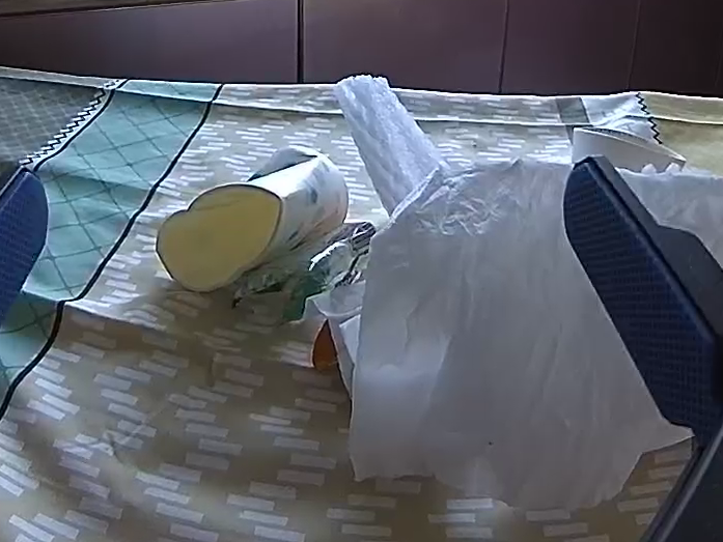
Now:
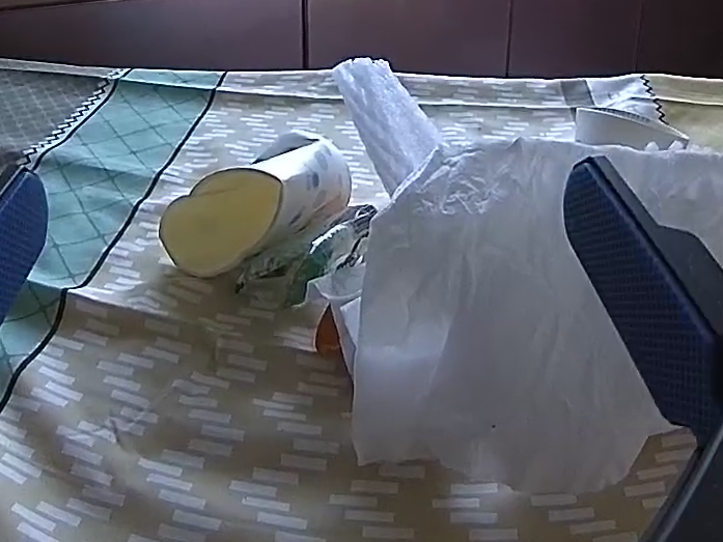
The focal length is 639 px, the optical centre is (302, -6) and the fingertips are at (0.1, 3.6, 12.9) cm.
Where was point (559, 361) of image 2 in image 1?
[557, 378]
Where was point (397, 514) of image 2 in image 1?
[394, 529]
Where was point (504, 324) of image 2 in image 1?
[502, 345]
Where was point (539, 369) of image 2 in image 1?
[537, 388]
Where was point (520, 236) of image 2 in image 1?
[519, 257]
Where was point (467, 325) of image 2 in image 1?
[465, 345]
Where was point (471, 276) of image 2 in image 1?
[469, 296]
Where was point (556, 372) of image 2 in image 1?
[554, 390]
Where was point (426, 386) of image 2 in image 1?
[424, 403]
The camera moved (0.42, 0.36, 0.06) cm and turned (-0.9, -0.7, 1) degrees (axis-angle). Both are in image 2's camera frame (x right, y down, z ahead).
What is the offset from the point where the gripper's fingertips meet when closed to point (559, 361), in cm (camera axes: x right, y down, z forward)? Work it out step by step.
Same point in image 1: (557, 378)
Lens distortion: too large to triangulate
Depth ≈ 16.8 cm
Right of the camera ≈ 8.2 cm
Down from the camera ≈ 11.8 cm
Offset = (right, down, depth) − fingertips = (8.2, 11.8, 16.8) − (0.1, 3.6, 12.9) = (8.1, 8.2, 3.9) cm
Between the fingers? no
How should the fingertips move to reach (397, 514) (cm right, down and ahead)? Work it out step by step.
Same point in image 1: (394, 529)
Lens distortion: too large to triangulate
Depth ≈ 16.5 cm
Right of the camera ≈ 3.3 cm
Down from the camera ≈ 18.1 cm
Offset = (right, down, depth) − fingertips = (3.3, 18.1, 16.5) − (0.1, 3.6, 12.9) = (3.2, 14.5, 3.6) cm
Between the fingers? no
